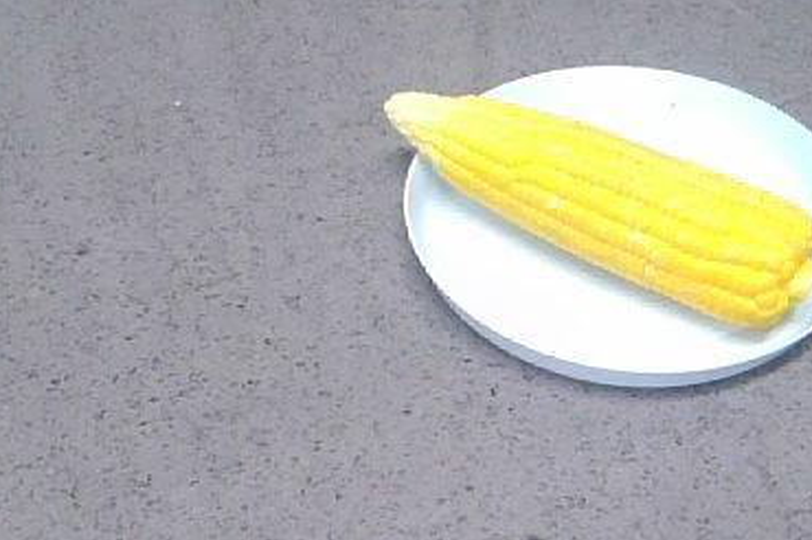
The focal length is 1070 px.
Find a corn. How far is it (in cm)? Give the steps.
Pixel: (674, 225)
Edge pixels: (576, 253), (622, 137)
Apparent size = sqrt((622 - 576)^2 + (253 - 137)^2) = 125 px
True size: about 4.6 cm
Depth = focal length * true size / apparent size = 1070 * 4.6 / 125 = 39.4 cm
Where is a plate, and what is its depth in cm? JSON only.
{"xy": [576, 321], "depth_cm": 41.1}
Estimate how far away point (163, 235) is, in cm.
44.8
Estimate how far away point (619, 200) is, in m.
0.396
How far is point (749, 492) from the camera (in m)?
0.368
